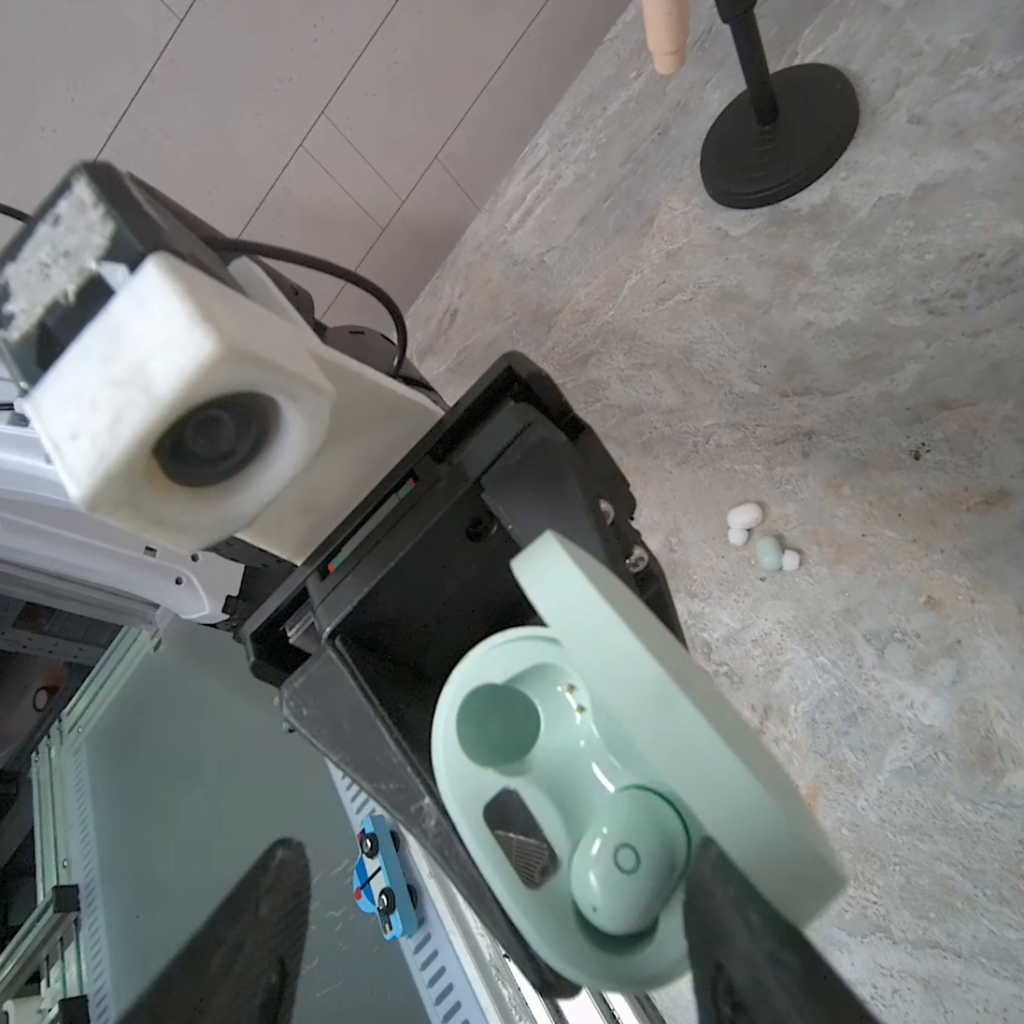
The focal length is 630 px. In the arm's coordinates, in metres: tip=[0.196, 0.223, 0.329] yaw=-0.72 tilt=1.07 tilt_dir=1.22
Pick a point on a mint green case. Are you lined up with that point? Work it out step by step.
Mint green case: at (599, 788)
Going straight down, the gripper lands at: (551, 868)
Offset right in the image ≈ 0.010 m
Offset up in the image ≈ 0.011 m
Image right, in the arm's axes = (cos(yaw), sin(yaw)) = (cos(-0.72), sin(-0.72)) = (0.752, -0.659)
Image up, in the arm's axes = (-sin(yaw), cos(yaw)) = (0.659, 0.752)
Move = offset right × image right + offset up × image up = 0.010 × (0.752, -0.659) + 0.011 × (0.659, 0.752) = (0.015, 0.002) m
Target = tip + move = (0.196, 0.223) + (0.015, 0.002) = (0.211, 0.225) m
Distance to move = √(0.015² + 0.002²) = 0.015 m
Lined up (within 0.02 m)? 0.015 < 0.02, so yes
